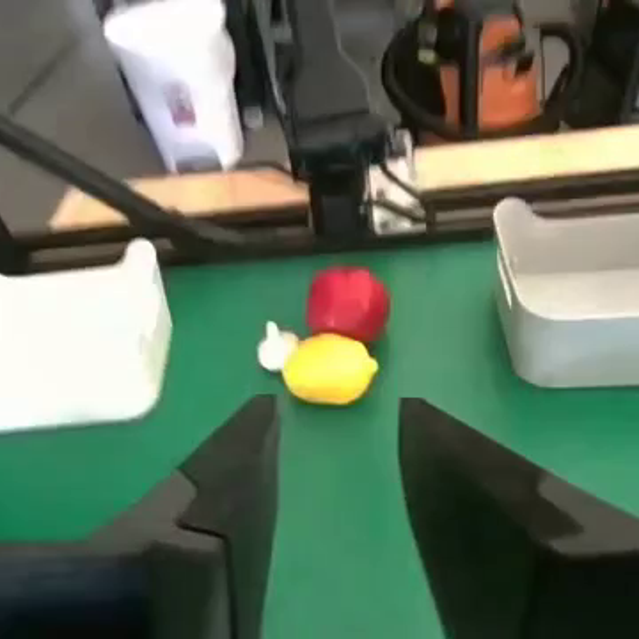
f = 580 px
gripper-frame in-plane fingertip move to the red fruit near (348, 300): Right: 4 centimeters, then down: 8 centimeters.
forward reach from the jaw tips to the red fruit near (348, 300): 32 centimeters.
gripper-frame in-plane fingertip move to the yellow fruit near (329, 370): Right: 2 centimeters, then down: 12 centimeters.
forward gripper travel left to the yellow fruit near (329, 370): 29 centimeters.
